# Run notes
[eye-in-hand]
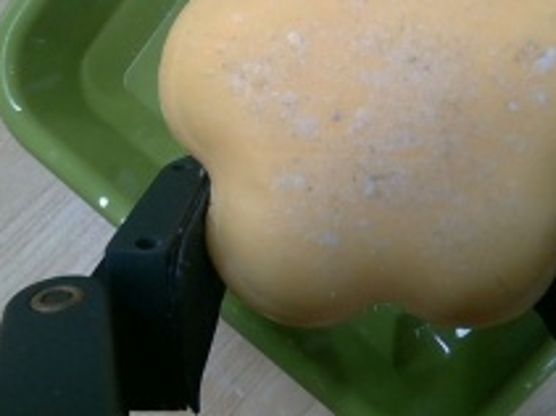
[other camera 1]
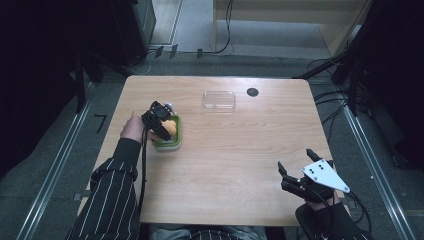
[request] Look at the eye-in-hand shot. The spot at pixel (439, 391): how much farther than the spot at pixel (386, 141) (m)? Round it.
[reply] 0.05
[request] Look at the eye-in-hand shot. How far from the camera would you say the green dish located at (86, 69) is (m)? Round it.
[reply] 0.13
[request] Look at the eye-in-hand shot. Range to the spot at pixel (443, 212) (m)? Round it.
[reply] 0.07
